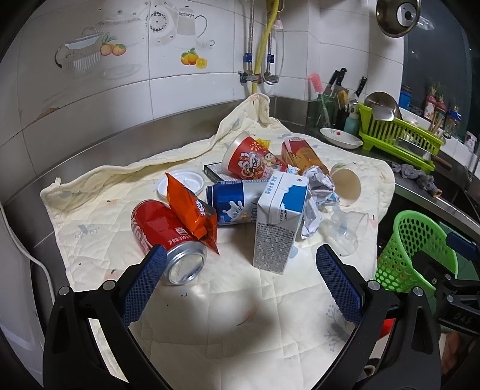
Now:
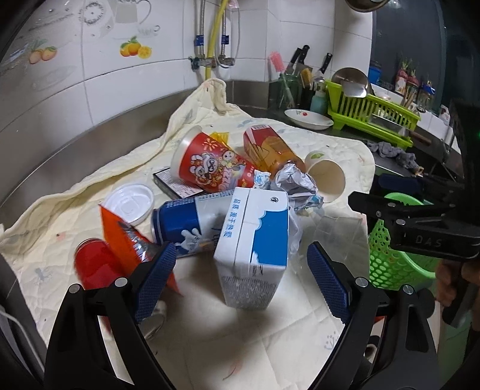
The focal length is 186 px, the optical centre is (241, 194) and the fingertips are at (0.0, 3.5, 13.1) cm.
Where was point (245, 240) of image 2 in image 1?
[277, 196]
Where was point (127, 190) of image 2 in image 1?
[180, 175]
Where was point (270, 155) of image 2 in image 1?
[302, 161]
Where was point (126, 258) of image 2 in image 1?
[188, 210]
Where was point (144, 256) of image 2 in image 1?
[203, 210]
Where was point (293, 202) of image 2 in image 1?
[315, 197]
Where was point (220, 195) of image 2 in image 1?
[261, 181]
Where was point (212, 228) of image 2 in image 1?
[252, 202]
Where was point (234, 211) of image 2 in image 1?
[272, 182]
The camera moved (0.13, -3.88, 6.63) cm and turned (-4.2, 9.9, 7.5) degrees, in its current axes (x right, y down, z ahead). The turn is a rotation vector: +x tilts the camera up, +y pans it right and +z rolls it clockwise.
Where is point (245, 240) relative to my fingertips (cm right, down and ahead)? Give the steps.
Same point in image 1: (277, 196)
Lens distortion: small
Corrected for the turn = (277, 196) rotated by (4.2, -9.9, -7.5) degrees = (244, 180)
Shift in y = 180 - 240 = -60 px
Pixels from centre = 180 - 194 = -14 px
Depth = (focal length * move down - pixels from centre * move ahead) / shift = (186 * (-3.88) - (-14) * 6.63) / (-60) = (-721.68 - (-92.82)) / (-60) = -628.86 / (-60) = 10.5 cm
Right of the camera = (x - centre x) * depth / focal length = (245 - 241) * 10.5 / 186 = 0.2 cm
Down from the camera = (y - centre y) * depth / focal length = (240 - 194) * 10.5 / 186 = 2.6 cm
From the fingertips = (right, down, depth) - fingertips = (0.2, 2.6, 10.5) - (0.0, 3.5, 13.1) = (0.2, -0.9, -2.6) cm
Between the fingers? maybe
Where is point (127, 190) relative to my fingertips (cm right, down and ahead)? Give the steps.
Same point in image 1: (180, 175)
Lens distortion: large, but it mostly cancels out here
Corrected for the turn = (180, 175) rotated by (4.2, -9.9, -7.5) degrees = (138, 170)
Shift in y = 170 - 190 = -20 px
Pixels from centre = 170 - 194 = -24 px
Depth = (focal length * move down - pixels from centre * move ahead) / shift = (186 * (-3.88) - (-24) * 6.63) / (-20) = (-721.68 - (-159.12)) / (-20) = -562.56 / (-20) = 28.1 cm
Right of the camera ≈ -19.9 cm
Down from the camera ≈ -0.7 cm
From the fingertips = (right, down, depth) - fingertips = (-19.9, -0.7, 28.1) - (0.0, 3.5, 13.1) = (-19.9, -4.2, 15.0) cm
Between the fingers? no
